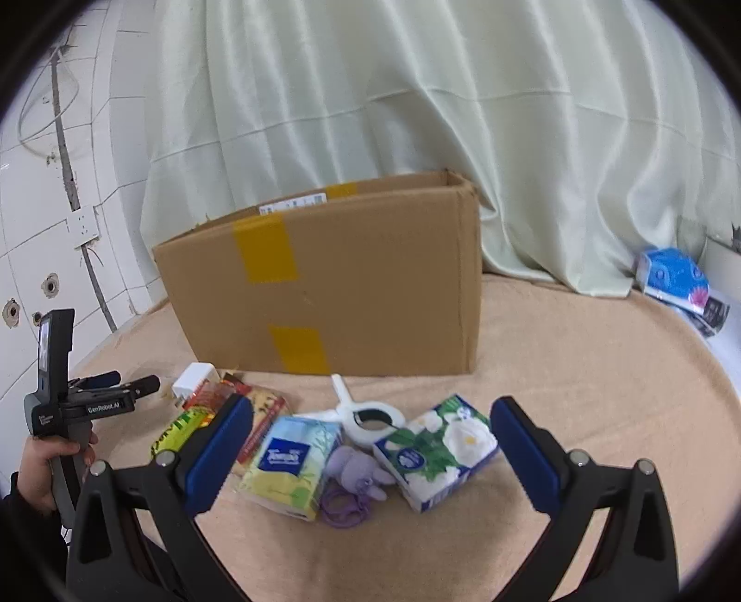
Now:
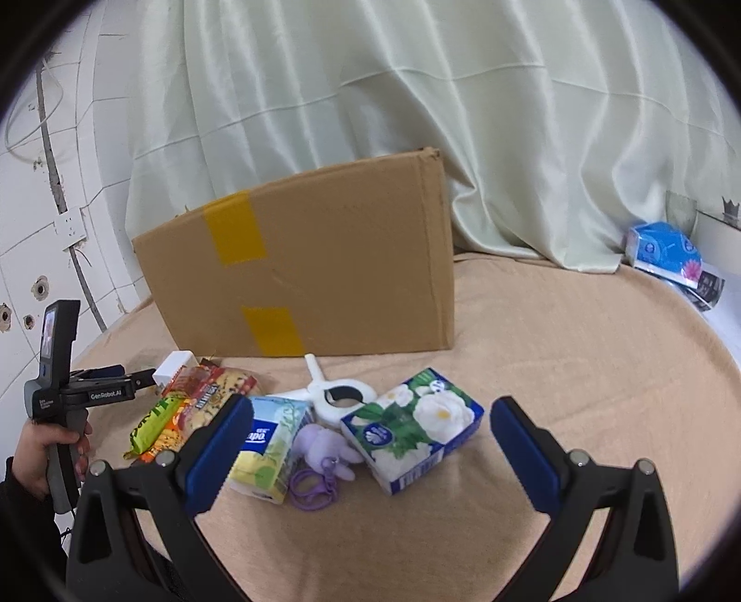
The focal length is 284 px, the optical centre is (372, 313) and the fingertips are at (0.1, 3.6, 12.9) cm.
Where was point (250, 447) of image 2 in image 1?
[285, 468]
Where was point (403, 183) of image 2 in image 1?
[440, 217]
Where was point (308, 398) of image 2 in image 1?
[337, 419]
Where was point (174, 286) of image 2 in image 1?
[197, 298]
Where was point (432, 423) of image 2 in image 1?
[459, 448]
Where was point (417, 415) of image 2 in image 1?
[446, 441]
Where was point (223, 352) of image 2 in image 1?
[246, 366]
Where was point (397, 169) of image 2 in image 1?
[435, 203]
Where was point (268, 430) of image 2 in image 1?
[301, 451]
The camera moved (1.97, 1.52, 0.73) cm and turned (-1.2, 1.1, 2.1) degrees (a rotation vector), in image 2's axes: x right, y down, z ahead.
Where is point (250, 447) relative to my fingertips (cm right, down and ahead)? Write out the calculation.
Match in image 1: (285, 468)
Lens distortion: too large to triangulate
Depth ~ 15.1 cm
Right of the camera ~ -7.6 cm
Down from the camera ~ 8.3 cm
Offset = (right, down, depth) - fingertips = (-7.6, 8.3, 15.1) - (0.1, 3.6, 12.9) = (-7.7, 4.7, 2.2) cm
Is that point where the fingertips would close? no
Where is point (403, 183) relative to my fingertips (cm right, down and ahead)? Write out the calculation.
Match in image 1: (440, 217)
Lens distortion: too large to triangulate
Depth ~ 17.0 cm
Right of the camera ~ 2.0 cm
Down from the camera ~ -8.5 cm
Offset = (right, down, depth) - fingertips = (2.0, -8.5, 17.0) - (0.1, 3.6, 12.9) = (1.9, -12.1, 4.1) cm
Is that point where the fingertips would close? no
